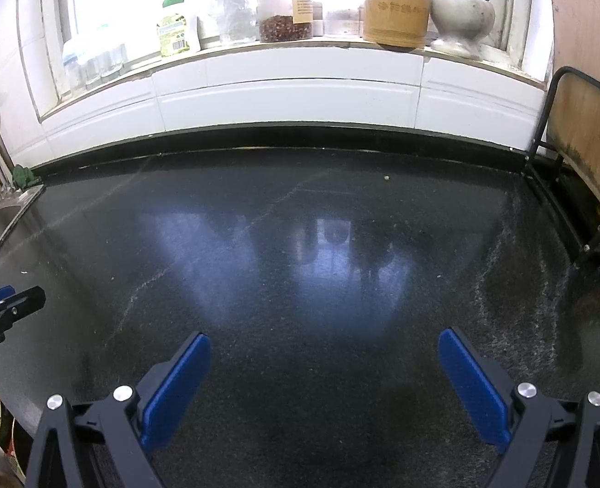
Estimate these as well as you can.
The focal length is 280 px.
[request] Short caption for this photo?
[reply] Blue-padded gripper over an empty black countertop
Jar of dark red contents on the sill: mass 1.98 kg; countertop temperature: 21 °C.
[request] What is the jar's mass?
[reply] The jar's mass is 1.98 kg.
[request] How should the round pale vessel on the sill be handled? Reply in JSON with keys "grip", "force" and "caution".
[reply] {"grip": "around the widest part of the body", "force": "gentle", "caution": "it may be breakable, so lift it clear of nearby items"}
[request] Need depth of the dark polished stone countertop @ (325, 251) from the camera. No need to be exact.
[reply] 28 cm
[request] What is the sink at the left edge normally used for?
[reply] It is normally used for washing dishes, food and hands.
